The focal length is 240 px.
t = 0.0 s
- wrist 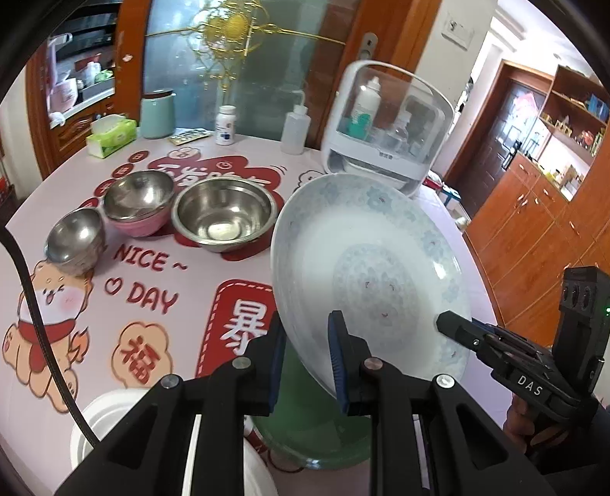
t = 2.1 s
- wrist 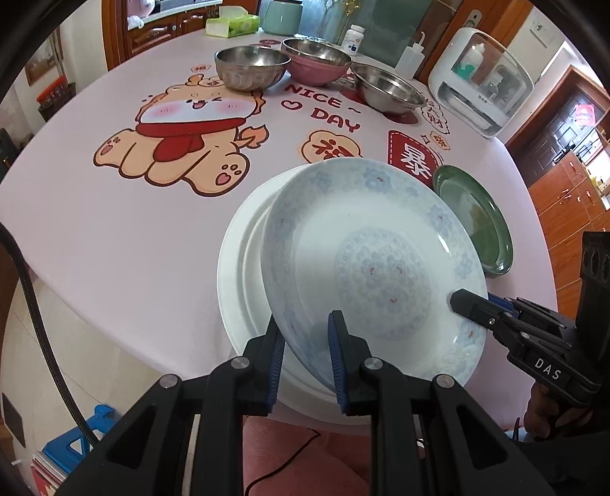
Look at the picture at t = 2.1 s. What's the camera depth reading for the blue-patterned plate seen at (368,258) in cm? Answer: 15.6
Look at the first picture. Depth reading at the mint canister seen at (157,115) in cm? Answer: 47.6
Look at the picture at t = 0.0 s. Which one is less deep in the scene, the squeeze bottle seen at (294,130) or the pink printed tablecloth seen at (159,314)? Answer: pink printed tablecloth
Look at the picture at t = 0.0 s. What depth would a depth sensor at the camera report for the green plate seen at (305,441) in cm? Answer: 18.1
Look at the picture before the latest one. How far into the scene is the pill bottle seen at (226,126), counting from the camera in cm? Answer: 51.1
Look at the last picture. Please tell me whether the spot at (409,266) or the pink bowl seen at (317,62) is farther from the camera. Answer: pink bowl seen at (317,62)
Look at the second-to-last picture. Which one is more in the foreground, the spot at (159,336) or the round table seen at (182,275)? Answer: spot at (159,336)
